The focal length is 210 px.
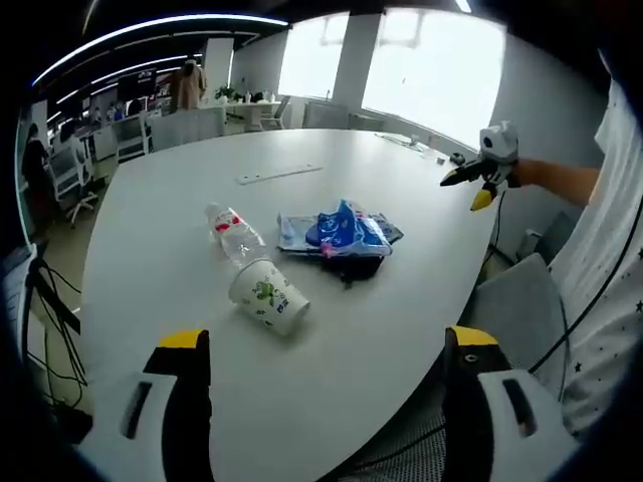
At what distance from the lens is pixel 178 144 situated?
82.7 cm

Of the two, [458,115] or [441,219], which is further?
[458,115]

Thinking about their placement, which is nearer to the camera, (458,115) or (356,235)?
(356,235)

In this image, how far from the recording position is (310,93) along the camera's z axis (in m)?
3.192

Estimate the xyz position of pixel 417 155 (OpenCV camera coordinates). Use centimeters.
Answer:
(60.2, -55.8, 124.1)

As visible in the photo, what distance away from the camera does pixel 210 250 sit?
327 mm

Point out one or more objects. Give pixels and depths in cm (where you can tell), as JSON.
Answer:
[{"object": "clear plastic water bottle", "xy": [233, 233]}, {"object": "blue plastic packet", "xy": [342, 230], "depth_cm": 36.8}, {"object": "long pale strip", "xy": [279, 175], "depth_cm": 59.9}, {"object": "paper cup", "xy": [268, 296], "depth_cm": 22.0}, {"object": "white worktop", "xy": [181, 230], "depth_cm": 34.9}]

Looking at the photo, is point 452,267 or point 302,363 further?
point 452,267

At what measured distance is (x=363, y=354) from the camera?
23.6 centimetres

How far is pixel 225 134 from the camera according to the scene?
103.0 centimetres

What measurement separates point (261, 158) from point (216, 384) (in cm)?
70.1

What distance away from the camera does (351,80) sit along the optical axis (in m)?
2.515

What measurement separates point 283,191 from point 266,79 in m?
5.067

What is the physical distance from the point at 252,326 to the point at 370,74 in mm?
3294

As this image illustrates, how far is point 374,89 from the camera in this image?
238.7 cm

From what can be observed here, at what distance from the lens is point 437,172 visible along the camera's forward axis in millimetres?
1015

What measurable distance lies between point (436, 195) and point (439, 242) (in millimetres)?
337

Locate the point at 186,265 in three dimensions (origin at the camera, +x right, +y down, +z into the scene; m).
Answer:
(-0.232, 0.044, 0.290)
